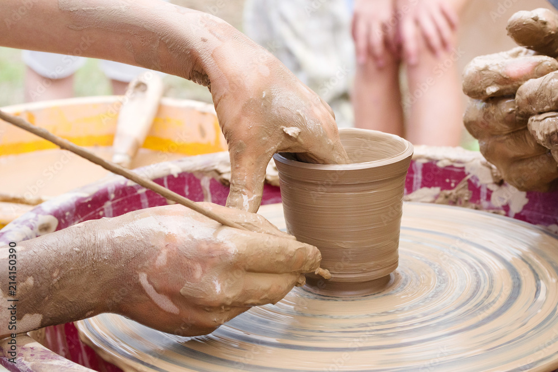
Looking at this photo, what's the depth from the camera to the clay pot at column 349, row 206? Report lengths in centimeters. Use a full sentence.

The camera is separated from the clay pot at column 349, row 206 by 44 centimeters.

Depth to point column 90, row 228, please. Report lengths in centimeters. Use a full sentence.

Point column 90, row 228 sits 40 centimeters from the camera.

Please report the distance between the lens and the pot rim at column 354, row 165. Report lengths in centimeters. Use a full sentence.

The camera is separated from the pot rim at column 354, row 165 by 43 centimeters.

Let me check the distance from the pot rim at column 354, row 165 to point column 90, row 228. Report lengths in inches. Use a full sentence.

The direct distance between the pot rim at column 354, row 165 and point column 90, row 228 works out to 6 inches.

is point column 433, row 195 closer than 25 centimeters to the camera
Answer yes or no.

no

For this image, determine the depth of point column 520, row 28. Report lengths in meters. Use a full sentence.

Point column 520, row 28 appears at a camera distance of 0.49 meters.

